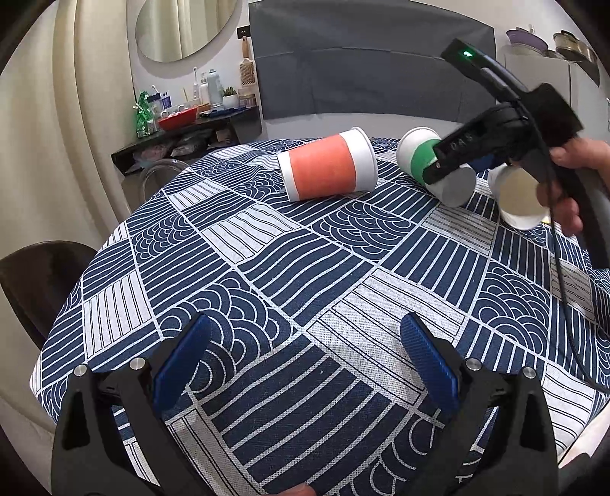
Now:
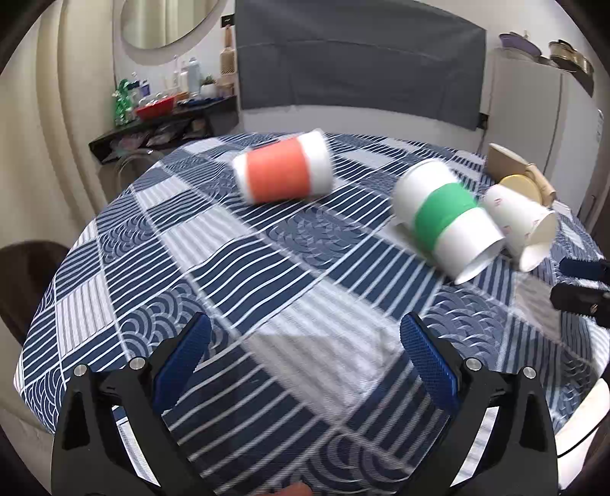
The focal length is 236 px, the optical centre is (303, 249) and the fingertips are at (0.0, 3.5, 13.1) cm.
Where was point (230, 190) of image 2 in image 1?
[270, 190]
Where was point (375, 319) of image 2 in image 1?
[434, 303]
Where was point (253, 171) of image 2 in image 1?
[298, 166]
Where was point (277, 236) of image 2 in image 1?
[327, 229]
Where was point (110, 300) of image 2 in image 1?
[147, 297]
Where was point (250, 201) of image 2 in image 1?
[294, 197]
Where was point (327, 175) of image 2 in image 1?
[371, 170]
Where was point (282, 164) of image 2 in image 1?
[328, 159]
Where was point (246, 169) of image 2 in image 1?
[291, 165]
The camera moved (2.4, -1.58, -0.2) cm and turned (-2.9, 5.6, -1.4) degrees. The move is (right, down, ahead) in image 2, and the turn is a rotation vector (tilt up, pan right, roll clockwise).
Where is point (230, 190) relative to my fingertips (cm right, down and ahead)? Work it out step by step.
In image 1: (270, 190)
Lens distortion: too large to triangulate
Depth ≈ 27.2 cm
Right of the camera ≈ -9.0 cm
Down from the camera ≈ -7.2 cm
Offset = (right, down, depth) − fingertips = (-9.0, -7.2, 27.2) − (0.0, 3.5, 13.1) = (-9.0, -10.7, 14.1) cm
Between the fingers? no
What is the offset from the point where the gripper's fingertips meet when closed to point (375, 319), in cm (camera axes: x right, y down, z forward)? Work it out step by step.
In image 1: (434, 303)
Lens distortion: too large to triangulate
Depth ≈ 14.4 cm
Right of the camera ≈ 4.7 cm
Down from the camera ≈ 4.6 cm
Offset = (right, down, depth) − fingertips = (4.7, 4.6, 14.4) − (0.0, 3.5, 13.1) = (4.7, 1.1, 1.3) cm
Between the fingers? maybe
